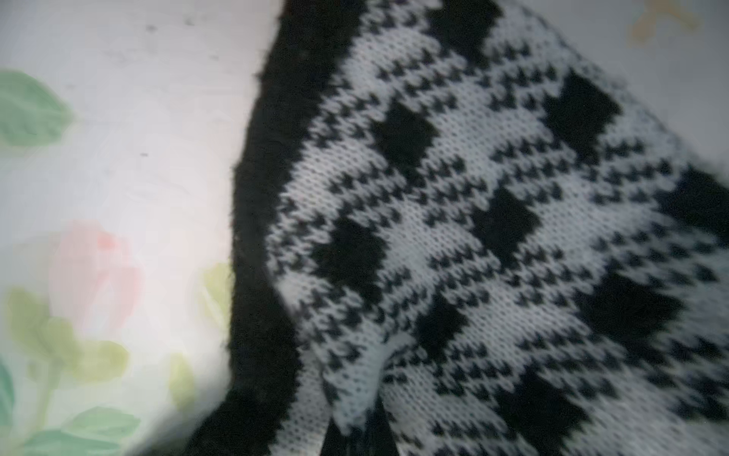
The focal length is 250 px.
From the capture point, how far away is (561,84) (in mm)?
79

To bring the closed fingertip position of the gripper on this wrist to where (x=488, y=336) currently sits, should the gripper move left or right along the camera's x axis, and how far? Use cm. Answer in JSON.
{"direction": "right", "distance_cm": 4.4}

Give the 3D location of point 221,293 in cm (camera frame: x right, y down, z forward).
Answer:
(-4.9, 1.7, 9.2)

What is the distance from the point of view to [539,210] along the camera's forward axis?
0.083 m

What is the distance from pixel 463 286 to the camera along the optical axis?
0.086 meters

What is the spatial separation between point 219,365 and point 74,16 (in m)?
0.121

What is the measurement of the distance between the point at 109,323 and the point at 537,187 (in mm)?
159

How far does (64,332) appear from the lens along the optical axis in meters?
0.098

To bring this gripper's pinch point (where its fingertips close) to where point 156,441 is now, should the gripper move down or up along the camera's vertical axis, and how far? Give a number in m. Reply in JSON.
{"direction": "down", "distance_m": 0.023}

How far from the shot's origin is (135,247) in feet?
0.303

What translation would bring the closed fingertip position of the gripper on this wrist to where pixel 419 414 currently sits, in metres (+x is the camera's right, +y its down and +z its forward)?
(0.022, 0.006, -0.005)

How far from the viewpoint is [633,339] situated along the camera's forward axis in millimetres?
82

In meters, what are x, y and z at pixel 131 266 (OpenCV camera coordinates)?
(-0.082, 0.008, 0.093)

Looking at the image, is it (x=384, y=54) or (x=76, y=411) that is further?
(x=76, y=411)

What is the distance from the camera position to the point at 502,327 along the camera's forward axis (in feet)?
0.281

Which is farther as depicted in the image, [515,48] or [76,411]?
[76,411]

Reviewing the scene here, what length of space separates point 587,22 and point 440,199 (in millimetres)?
63

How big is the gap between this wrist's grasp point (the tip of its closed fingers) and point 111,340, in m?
0.095

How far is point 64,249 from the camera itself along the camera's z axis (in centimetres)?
9.4

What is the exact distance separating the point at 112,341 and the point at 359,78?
12.7 cm

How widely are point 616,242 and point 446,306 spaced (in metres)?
0.057

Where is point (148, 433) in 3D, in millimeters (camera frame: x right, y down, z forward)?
(-83, 70, 101)

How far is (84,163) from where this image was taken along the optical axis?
90 millimetres

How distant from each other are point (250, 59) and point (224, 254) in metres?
0.061
